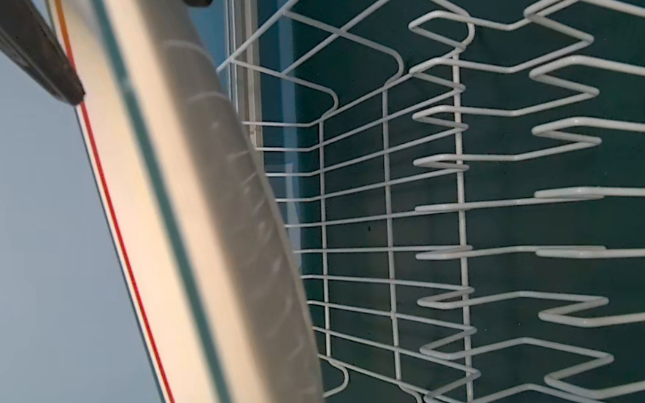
**Question:** what's the real distance pixel (104, 278) to pixel (392, 306)
**Answer:** 271 mm

**Question:** Is pixel (425, 268) more in the foreground than pixel (104, 278)? True or false?
**Answer:** true

**Question:** Tell me the distance between the camera and pixel (358, 169).
**Answer:** 459 mm

